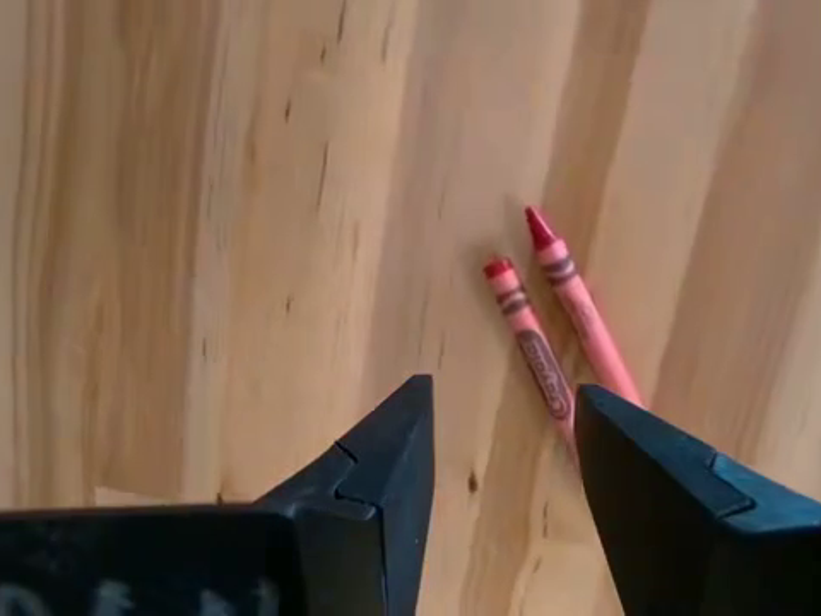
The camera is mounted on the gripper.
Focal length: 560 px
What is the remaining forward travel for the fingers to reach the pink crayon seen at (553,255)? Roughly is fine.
0.06 m

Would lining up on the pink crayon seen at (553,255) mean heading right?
yes

